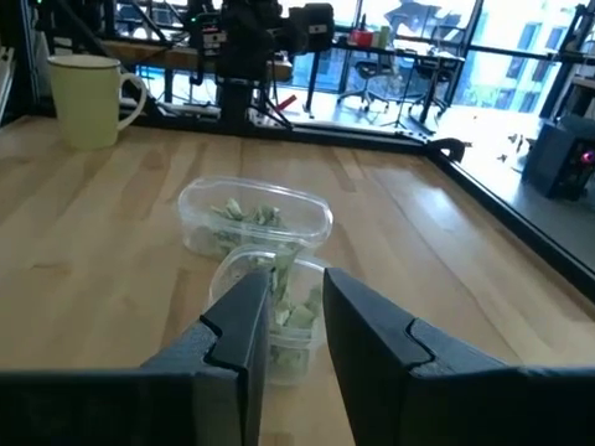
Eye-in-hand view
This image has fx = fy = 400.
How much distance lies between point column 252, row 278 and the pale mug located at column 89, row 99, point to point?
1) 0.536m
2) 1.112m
1
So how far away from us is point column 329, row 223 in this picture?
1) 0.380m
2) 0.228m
1
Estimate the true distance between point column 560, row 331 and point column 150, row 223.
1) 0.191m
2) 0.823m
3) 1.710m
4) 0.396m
4
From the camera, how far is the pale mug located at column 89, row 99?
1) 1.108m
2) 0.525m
2
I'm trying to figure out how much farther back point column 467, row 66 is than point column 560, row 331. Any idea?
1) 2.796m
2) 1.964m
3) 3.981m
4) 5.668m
3
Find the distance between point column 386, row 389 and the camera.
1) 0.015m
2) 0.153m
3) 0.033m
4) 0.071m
4
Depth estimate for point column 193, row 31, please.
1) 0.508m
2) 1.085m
1
